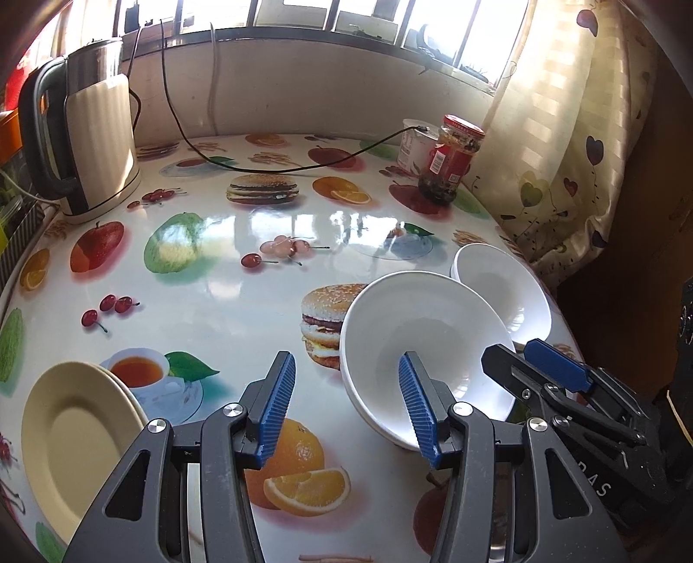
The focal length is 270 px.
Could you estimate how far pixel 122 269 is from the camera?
19.5 cm

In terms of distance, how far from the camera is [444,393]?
0.279 feet

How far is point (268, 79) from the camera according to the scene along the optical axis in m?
0.353

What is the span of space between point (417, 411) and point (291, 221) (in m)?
0.244

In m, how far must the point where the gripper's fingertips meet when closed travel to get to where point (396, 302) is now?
0.049

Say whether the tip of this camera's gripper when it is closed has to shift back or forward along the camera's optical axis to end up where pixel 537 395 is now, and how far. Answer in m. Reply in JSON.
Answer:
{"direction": "back", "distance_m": 0.042}

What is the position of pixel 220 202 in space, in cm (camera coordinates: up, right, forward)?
(10.4, -14.8, 28.0)

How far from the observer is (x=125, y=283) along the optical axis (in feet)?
0.617

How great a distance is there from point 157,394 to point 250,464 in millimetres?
135

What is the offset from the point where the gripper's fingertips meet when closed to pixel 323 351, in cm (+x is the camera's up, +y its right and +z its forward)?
(-1.2, -1.5, 6.7)

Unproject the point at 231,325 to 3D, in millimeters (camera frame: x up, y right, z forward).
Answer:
(-28, -88, 193)

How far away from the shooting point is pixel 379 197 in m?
0.352

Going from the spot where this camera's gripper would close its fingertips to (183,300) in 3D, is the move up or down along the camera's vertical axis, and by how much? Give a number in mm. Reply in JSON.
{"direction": "up", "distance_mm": 26}

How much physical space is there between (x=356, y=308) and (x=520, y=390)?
0.318 ft

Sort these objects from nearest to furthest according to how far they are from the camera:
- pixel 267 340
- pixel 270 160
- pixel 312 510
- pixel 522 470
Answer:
1. pixel 522 470
2. pixel 312 510
3. pixel 267 340
4. pixel 270 160

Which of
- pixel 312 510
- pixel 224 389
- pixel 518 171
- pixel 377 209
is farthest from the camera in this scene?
pixel 518 171

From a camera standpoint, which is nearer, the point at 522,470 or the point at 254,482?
the point at 522,470

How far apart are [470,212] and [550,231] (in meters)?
0.280

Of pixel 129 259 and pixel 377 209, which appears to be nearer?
pixel 129 259

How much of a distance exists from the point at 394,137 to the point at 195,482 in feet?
2.056

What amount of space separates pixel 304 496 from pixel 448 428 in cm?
12.2

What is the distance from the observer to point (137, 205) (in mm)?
253

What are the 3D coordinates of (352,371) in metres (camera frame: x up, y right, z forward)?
(-0.040, 0.004, 0.126)

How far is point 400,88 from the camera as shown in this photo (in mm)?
410

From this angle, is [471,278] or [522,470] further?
[471,278]

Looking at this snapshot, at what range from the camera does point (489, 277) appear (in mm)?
225

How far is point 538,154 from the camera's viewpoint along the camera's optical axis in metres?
0.361
